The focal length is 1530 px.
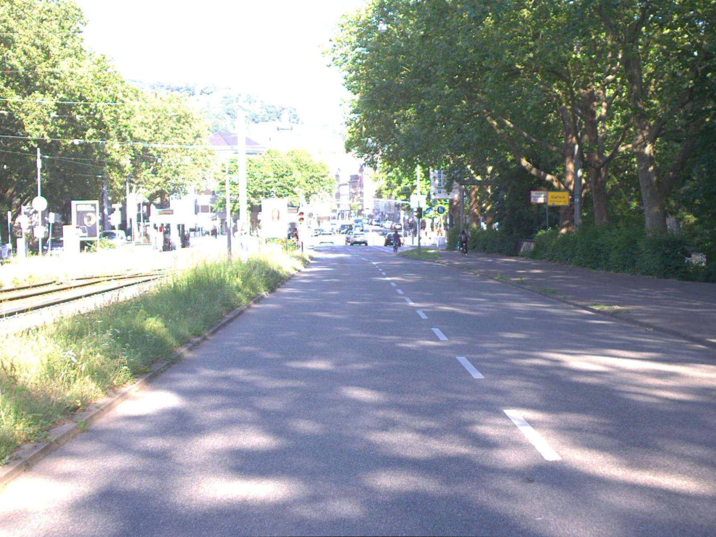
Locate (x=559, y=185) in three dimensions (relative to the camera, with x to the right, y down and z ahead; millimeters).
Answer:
(9953, -4113, 75850)

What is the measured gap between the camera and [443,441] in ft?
37.0

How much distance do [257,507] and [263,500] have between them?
23 cm

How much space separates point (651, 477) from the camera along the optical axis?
31.7 feet

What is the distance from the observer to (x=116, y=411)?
42.1 ft

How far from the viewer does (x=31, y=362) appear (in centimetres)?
1298

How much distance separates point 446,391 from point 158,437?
4.10 meters

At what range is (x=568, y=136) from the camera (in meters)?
78.9

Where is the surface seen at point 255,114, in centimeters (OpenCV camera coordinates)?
(-323, -484, 4847)

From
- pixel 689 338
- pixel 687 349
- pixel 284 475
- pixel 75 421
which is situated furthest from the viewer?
pixel 689 338

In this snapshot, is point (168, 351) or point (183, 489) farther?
point (168, 351)

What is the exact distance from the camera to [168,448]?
10.9 m

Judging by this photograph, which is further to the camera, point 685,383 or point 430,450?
point 685,383

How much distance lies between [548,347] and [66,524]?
13.1 m

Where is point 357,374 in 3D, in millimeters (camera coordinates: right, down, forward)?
(-8, 1133, 16493)

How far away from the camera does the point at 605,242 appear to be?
57.9 meters

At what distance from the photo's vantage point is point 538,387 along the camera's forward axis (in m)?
15.1

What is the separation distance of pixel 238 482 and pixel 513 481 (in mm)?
1705

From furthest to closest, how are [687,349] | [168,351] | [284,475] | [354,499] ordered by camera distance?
[687,349]
[168,351]
[284,475]
[354,499]

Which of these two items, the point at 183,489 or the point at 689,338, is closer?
the point at 183,489

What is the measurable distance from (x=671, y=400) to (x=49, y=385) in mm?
5620

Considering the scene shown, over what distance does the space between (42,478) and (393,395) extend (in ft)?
17.8

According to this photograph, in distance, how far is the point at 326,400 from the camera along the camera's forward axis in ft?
46.0
